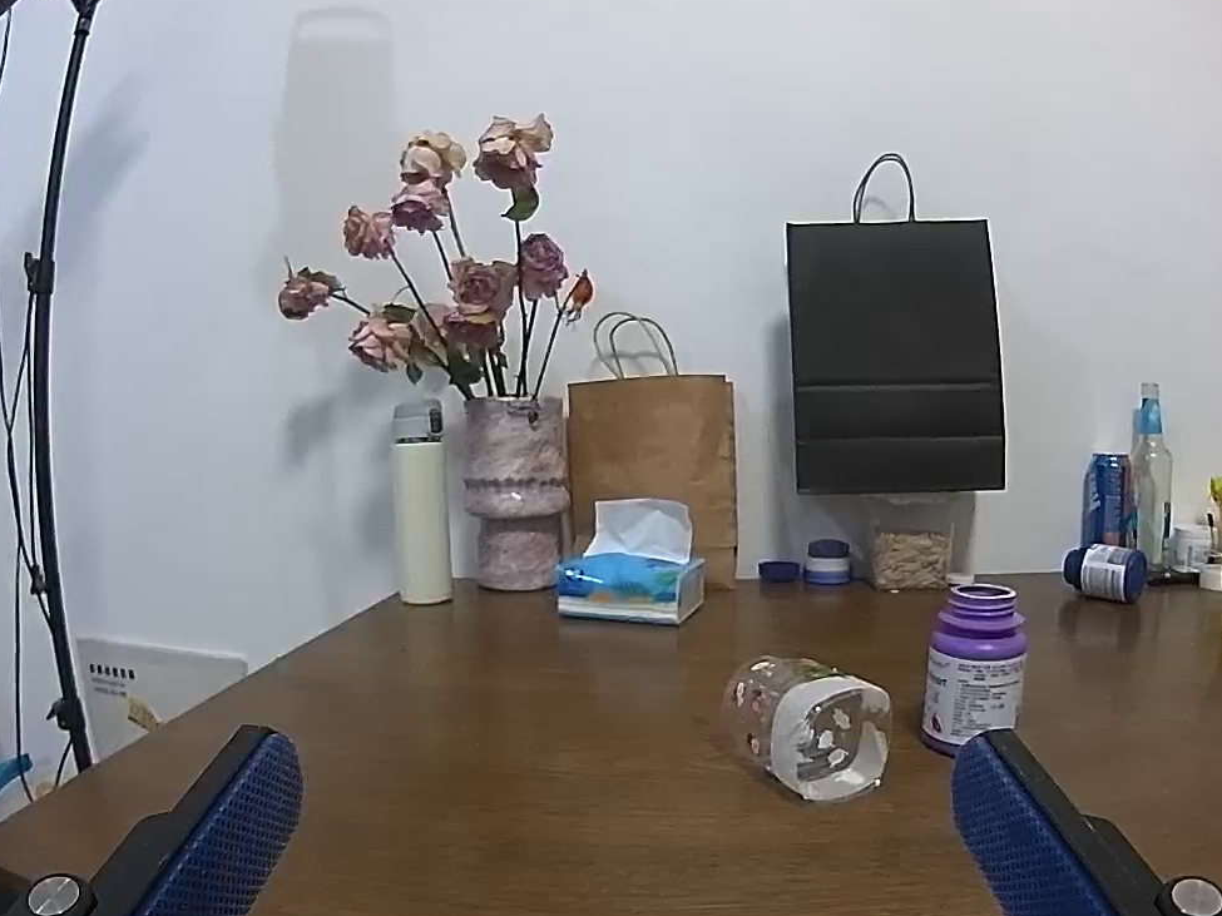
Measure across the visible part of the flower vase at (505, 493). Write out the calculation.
Real span ≈ 12.7 cm
Opposite edges: (466, 496), (568, 490)
Apparent span = √((568 - 466)² + (496 - 490)²) = 102 px
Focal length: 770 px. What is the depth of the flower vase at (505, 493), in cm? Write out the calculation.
Distance = focal length × real span / apparent span = 770 × 12.7 / 102 = 95.9 cm
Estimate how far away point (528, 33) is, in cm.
97.9
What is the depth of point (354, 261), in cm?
104.1
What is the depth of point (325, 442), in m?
1.08
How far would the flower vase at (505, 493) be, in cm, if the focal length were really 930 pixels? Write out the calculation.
Distance = focal length × real span / apparent span = 930 × 12.7 / 102 = 115.8 cm
